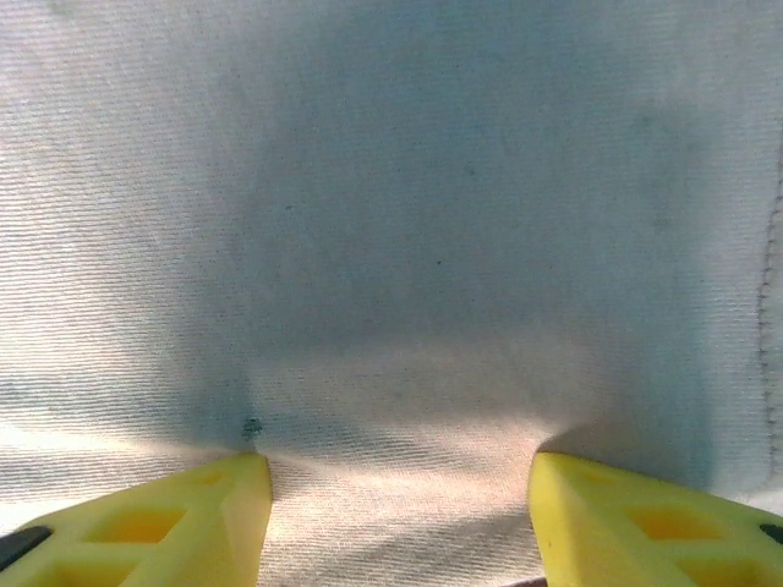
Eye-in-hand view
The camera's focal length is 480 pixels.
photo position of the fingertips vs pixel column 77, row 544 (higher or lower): Higher.
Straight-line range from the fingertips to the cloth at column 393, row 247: 1.8 in.
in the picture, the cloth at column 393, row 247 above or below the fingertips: Above.
